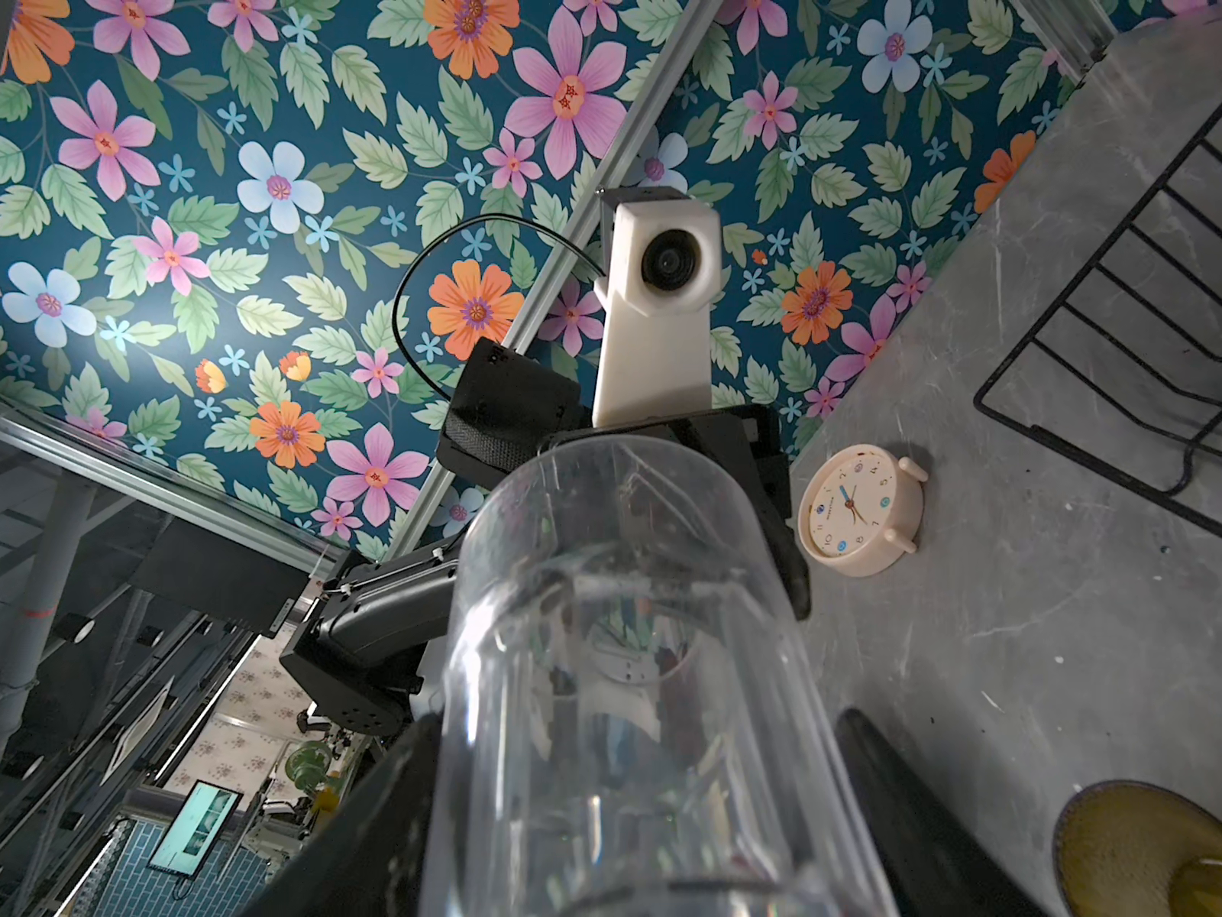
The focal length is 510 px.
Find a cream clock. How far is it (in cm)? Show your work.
Location: (860, 510)
Endpoints: (850, 576), (870, 445)
Size in the image = sqrt((870 - 850)^2 + (576 - 445)^2) = 133 px
Actual size ≈ 12.8 cm
Distance = focal length * actual size / size in the image = 510 * 12.8 / 133 = 49.1 cm
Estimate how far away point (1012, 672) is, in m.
0.362
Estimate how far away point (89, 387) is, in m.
0.634
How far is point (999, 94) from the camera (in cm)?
62.2
